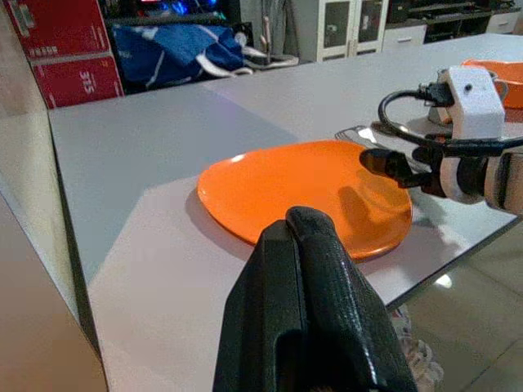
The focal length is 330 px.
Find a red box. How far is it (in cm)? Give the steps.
Position in the image: (68, 83)
Edges: (74, 61), (81, 102)
Size in pixels = sqrt((81 - 74)^2 + (102 - 61)^2) = 42 px
Real size ≈ 8.3 cm
Depth = focal length * real size / size in pixels = 330 * 8.3 / 42 = 65.2 cm
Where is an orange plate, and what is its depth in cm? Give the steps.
Position in the image: (360, 210)
Edges: (200, 177), (411, 209)
Size in pixels = sqrt((411 - 200)^2 + (209 - 177)^2) = 213 px
Real size ≈ 23.2 cm
Depth = focal length * real size / size in pixels = 330 * 23.2 / 213 = 35.9 cm
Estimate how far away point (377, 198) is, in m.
0.36
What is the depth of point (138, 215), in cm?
35.3
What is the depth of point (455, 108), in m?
0.27
